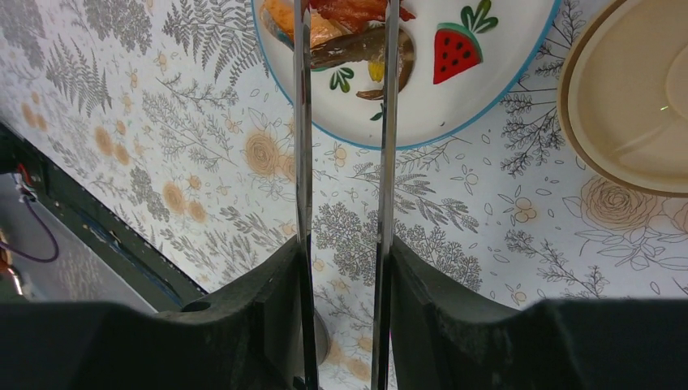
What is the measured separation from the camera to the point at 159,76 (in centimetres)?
37.5

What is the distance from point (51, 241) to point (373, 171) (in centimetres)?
75.5

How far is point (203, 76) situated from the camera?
1.122ft

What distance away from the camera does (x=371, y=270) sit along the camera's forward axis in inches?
12.48

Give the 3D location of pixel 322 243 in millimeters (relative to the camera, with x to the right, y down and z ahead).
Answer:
(-24, 42, 336)

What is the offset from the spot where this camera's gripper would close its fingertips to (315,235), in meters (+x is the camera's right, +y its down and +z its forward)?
(-0.030, 0.016, 0.188)

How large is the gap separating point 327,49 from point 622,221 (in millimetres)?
215

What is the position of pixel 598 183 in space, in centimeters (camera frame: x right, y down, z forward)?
(15.1, -1.0, 20.8)

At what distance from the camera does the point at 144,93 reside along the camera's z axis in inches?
15.63

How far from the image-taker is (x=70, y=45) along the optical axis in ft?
1.446

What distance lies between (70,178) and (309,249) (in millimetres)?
610

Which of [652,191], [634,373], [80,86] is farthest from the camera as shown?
[80,86]

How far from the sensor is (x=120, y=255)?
559 millimetres

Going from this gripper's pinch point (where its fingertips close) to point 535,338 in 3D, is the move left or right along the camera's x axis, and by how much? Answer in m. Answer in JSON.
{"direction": "right", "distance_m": 0.019}

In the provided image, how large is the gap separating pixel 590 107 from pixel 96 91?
528mm

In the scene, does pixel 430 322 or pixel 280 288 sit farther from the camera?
pixel 280 288

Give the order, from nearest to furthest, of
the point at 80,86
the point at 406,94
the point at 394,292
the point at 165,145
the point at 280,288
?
1. the point at 280,288
2. the point at 394,292
3. the point at 406,94
4. the point at 165,145
5. the point at 80,86

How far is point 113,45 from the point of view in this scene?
15.66 inches

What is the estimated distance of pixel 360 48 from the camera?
0.763 feet

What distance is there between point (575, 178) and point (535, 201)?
2.7 centimetres

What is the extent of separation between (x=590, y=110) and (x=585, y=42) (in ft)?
0.117

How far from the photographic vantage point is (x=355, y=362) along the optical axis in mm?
369

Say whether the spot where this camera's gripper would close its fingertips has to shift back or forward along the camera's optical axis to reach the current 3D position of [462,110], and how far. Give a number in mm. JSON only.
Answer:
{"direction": "forward", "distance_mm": 72}

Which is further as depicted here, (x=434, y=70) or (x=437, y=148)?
(x=437, y=148)

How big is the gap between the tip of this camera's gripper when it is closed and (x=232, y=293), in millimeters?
70

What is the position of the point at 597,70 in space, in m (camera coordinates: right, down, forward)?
(0.131, -0.067, 0.182)
